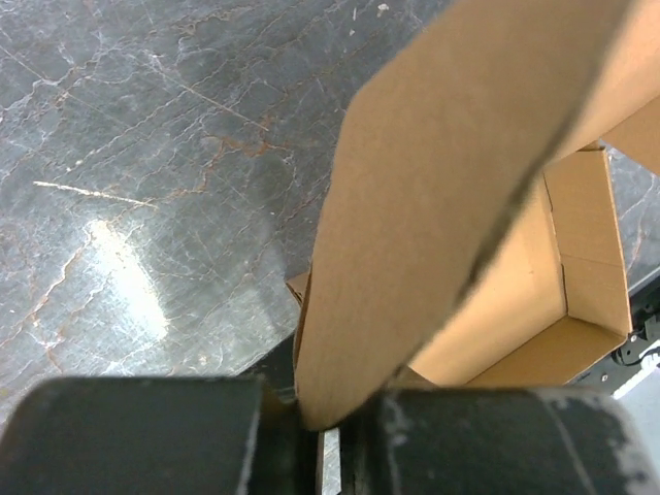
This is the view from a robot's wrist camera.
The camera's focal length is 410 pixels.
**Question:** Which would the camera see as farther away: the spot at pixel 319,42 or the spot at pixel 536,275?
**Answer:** For the spot at pixel 319,42 versus the spot at pixel 536,275, the deeper object is the spot at pixel 536,275.

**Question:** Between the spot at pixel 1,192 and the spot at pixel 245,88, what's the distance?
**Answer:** The distance separating the spot at pixel 1,192 and the spot at pixel 245,88 is roughly 6.1 inches.

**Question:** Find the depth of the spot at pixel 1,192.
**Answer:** From the lens, the spot at pixel 1,192 is about 9.0 inches away.

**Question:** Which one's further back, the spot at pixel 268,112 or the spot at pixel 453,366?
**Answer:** Between the spot at pixel 268,112 and the spot at pixel 453,366, the object deeper in the scene is the spot at pixel 453,366.

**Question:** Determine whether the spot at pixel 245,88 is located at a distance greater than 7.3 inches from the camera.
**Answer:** yes

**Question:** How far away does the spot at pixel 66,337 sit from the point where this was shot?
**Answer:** In this image, the depth of the spot at pixel 66,337 is roughly 10.1 inches.

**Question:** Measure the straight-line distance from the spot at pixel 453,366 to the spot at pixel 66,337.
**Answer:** The straight-line distance between the spot at pixel 453,366 and the spot at pixel 66,337 is 12.0 inches.

